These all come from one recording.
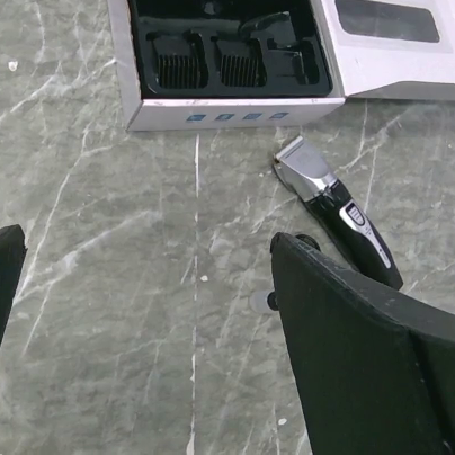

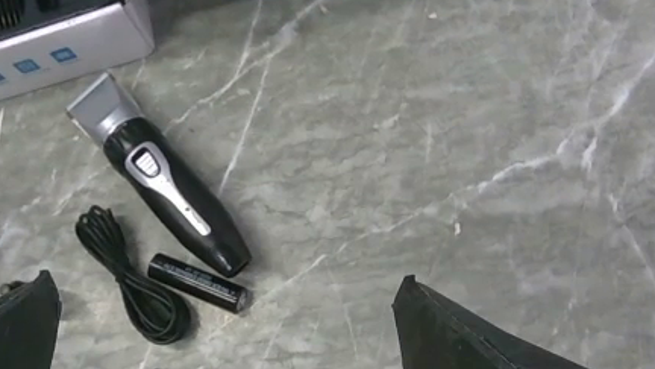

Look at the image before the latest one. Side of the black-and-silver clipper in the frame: right.
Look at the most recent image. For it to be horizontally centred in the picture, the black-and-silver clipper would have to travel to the right.
